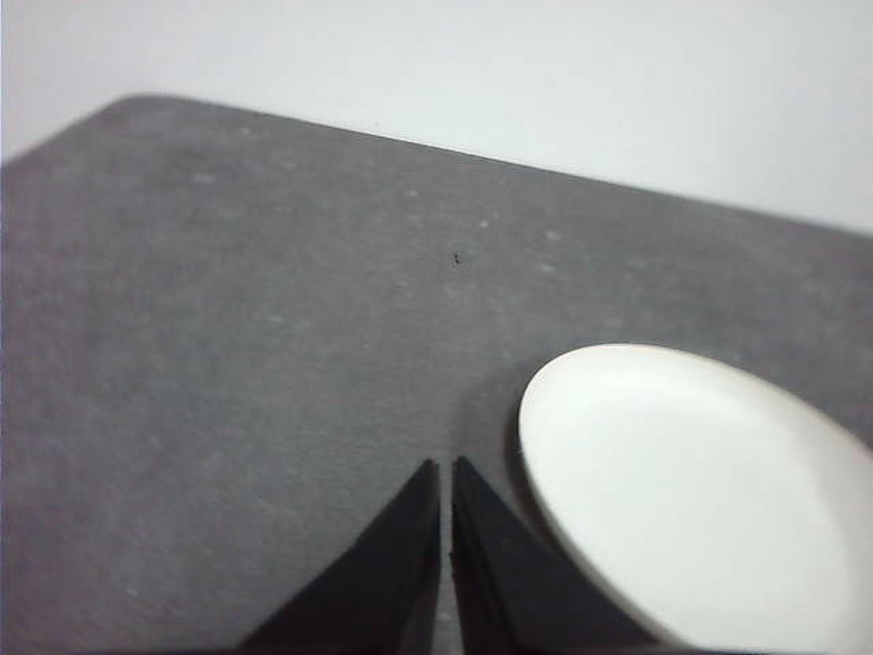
Would you say the white plate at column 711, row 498 is less than 40 cm from the gripper's fingertips? (Y/N)
Answer: Y
